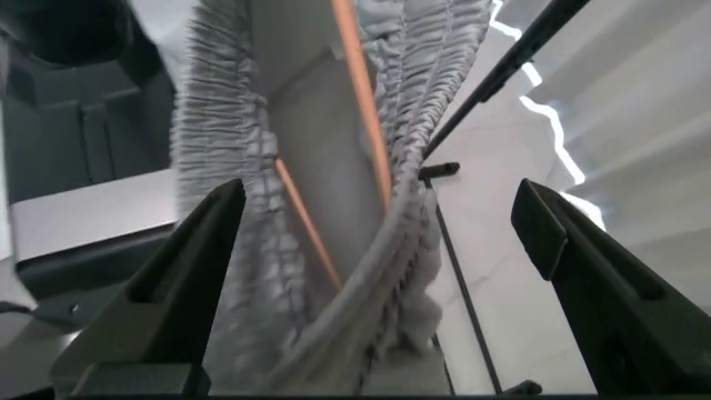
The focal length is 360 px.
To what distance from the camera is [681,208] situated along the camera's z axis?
999mm

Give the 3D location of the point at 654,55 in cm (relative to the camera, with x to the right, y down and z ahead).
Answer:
(85.7, -41.4, 100.3)

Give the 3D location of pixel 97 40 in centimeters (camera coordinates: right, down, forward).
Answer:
(-22.6, -14.1, 31.0)

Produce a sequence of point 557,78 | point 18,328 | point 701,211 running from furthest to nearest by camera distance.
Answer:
point 557,78, point 701,211, point 18,328

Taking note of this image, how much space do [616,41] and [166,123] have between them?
1.306 metres

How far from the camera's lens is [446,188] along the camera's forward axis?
120.9 centimetres

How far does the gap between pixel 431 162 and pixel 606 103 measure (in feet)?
1.965

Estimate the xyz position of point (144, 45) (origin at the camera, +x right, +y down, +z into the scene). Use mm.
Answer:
(-198, -147, 335)

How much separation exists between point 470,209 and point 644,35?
2.303 feet

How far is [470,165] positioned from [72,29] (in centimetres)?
115.8

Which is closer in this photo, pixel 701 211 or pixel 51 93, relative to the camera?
pixel 51 93

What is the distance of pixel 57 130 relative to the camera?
309 mm

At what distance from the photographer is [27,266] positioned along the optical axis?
0.279 metres

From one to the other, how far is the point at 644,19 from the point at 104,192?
1351mm

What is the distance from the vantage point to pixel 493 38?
1447 mm

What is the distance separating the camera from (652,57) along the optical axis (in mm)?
1010

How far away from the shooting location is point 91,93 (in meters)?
0.320

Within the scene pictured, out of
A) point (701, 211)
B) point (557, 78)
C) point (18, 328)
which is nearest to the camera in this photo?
point (18, 328)

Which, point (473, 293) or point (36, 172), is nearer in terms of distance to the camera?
point (36, 172)

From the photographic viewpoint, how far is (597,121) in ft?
3.944

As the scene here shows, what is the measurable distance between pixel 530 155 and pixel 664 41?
0.483m

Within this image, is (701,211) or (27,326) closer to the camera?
(27,326)

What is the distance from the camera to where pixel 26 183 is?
29.4 centimetres
